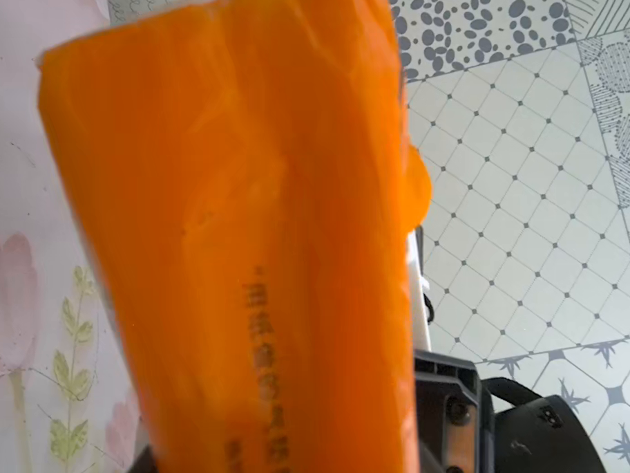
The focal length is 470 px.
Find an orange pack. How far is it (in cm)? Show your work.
Position in the image: (224, 116)
Edges: (124, 353), (407, 287)
Size in pixels = √((407 − 124)² + (353 − 287)²) = 291 px
Actual size ≈ 4.3 cm
Depth = focal length × actual size / size in pixels = 470 × 4.3 / 291 = 6.9 cm
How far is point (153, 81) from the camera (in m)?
0.06
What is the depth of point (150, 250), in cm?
6.6
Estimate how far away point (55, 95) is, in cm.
6.3
